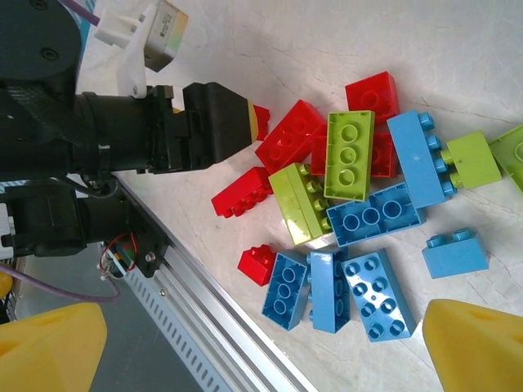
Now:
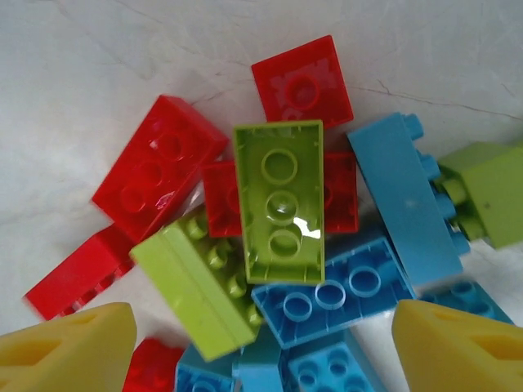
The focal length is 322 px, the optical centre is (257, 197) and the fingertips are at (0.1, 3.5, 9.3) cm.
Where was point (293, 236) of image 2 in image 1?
[351, 173]
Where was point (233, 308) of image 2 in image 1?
[314, 215]
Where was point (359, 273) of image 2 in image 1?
[388, 203]
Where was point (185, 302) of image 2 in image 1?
[289, 209]
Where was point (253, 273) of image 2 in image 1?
[327, 193]
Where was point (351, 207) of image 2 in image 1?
[388, 163]
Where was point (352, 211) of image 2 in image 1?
[388, 165]
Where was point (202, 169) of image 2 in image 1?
[312, 138]
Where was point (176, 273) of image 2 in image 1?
[288, 191]
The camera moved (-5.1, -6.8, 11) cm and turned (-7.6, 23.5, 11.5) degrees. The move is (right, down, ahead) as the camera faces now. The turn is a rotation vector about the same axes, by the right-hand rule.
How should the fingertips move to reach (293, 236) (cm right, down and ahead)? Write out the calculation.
In image 1: (351, 173)
Lens distortion: small
Without the rotation = (351, 173) rotated by (7.6, -23.5, -11.5) degrees = (206, 125)
Disparity in y = 125 - 236 = -111 px
Pixels from centre = 125 - 197 = -72 px
Depth = (focal length · move down - pixels from centre · move ahead) / disparity = (322 · (-6.8) - (-72) · 11) / (-111) = (-2189.6 - (-792)) / (-111) = -1397.6 / (-111) = 12.6 cm
Right of the camera = (x - centre x) · depth / focal length = (293 - 257) · 12.6 / 322 = 1.4 cm
Down from the camera = (y - centre y) · depth / focal length = (236 - 197) · 12.6 / 322 = 1.5 cm
From the fingertips = (right, down, depth) - fingertips = (1.4, 1.5, 12.6) - (0.1, 3.5, 9.3) = (1.3, -2.0, 3.3) cm
Between the fingers? no
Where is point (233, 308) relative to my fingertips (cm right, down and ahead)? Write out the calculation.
In image 1: (314, 215)
Lens distortion: small
Without the rotation = (314, 215) rotated by (7.6, -23.5, -11.5) degrees = (179, 174)
Disparity in y = 174 - 308 = -134 px
Pixels from centre = 174 - 197 = -23 px
Depth = (focal length · move down - pixels from centre · move ahead) / disparity = (322 · (-6.8) - (-23) · 11) / (-134) = (-2189.6 - (-253)) / (-134) = -1936.6 / (-134) = 14.5 cm
Right of the camera = (x - centre x) · depth / focal length = (233 - 257) · 14.5 / 322 = -1.1 cm
Down from the camera = (y - centre y) · depth / focal length = (308 - 197) · 14.5 / 322 = 5.0 cm
From the fingertips = (right, down, depth) - fingertips = (-1.1, 5.0, 14.5) - (0.1, 3.5, 9.3) = (-1.2, 1.5, 5.2) cm
Between the fingers? no
